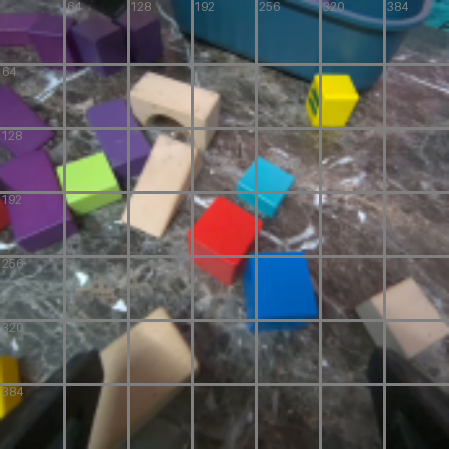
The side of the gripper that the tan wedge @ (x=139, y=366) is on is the left.
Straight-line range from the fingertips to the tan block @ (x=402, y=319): 9.6 cm.
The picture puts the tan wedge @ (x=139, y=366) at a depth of 11.1 cm.
